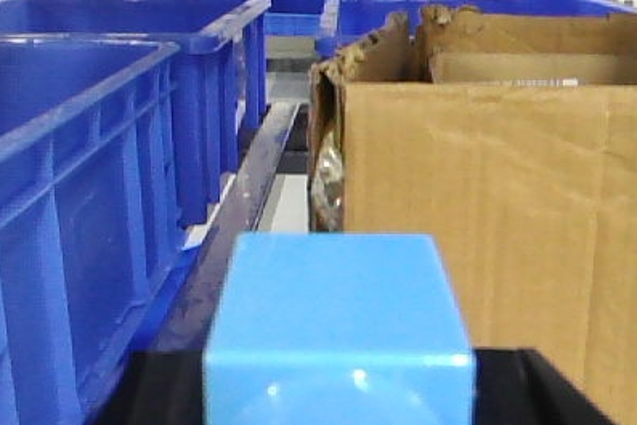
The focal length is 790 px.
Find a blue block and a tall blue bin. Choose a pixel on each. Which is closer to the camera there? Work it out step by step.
Blue block: pixel (340, 361), depth ≈ 8.9 cm
Tall blue bin: pixel (217, 29), depth ≈ 68.0 cm
Depths: 8.9 < 68.0
Closer to the camera: blue block
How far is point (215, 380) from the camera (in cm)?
9.0
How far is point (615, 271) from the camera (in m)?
0.337
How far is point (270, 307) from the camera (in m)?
0.099
